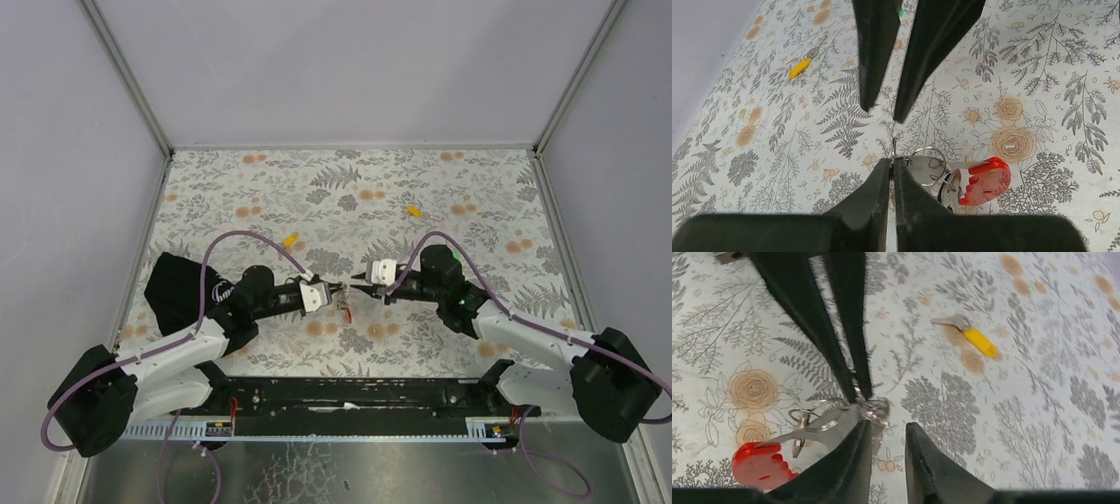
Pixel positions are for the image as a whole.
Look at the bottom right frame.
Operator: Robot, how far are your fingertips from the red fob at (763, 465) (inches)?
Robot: ~3.6 inches
